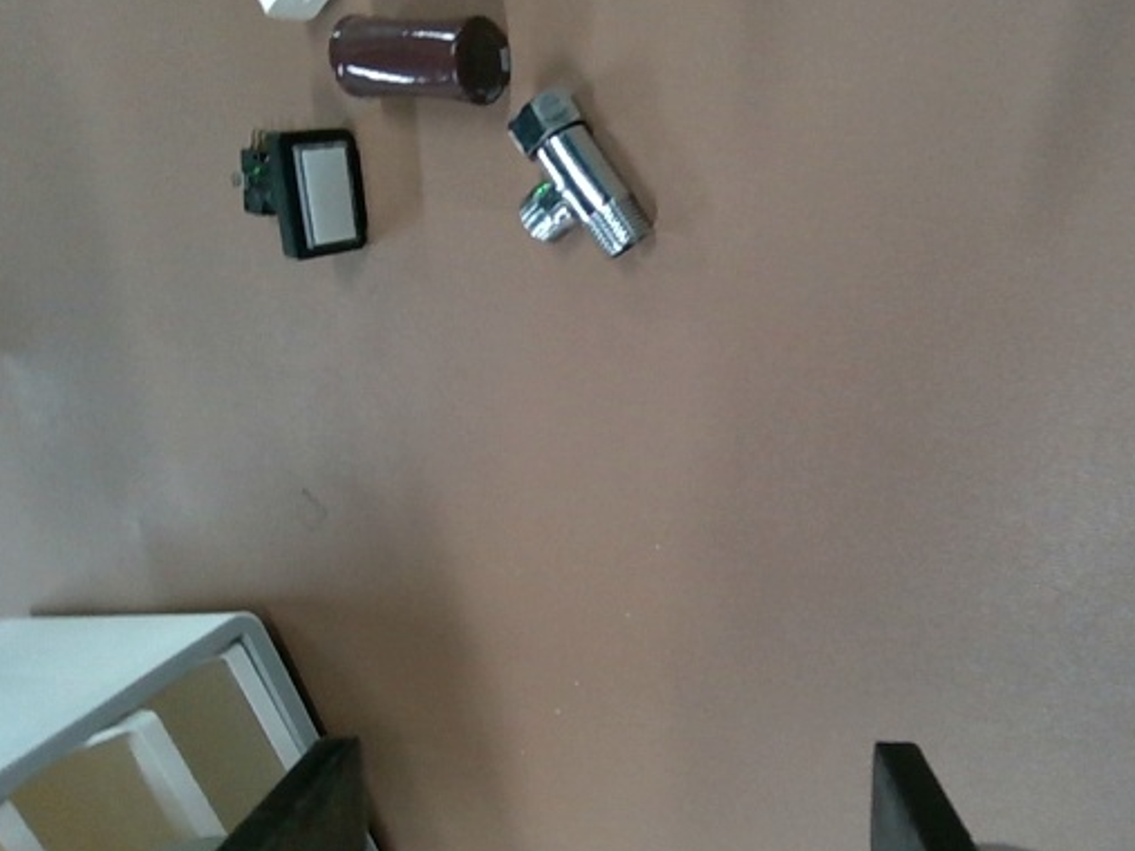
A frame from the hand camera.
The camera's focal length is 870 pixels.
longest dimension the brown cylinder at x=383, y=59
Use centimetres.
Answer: Best guess, 6.7 cm.
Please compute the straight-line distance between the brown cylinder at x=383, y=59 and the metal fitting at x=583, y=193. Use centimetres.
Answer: Roughly 8.9 cm in a straight line.
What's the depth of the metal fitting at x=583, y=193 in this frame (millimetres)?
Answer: Depth: 297 mm.
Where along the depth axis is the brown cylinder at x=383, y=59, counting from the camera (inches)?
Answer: It's roughly 12.1 in from the lens.
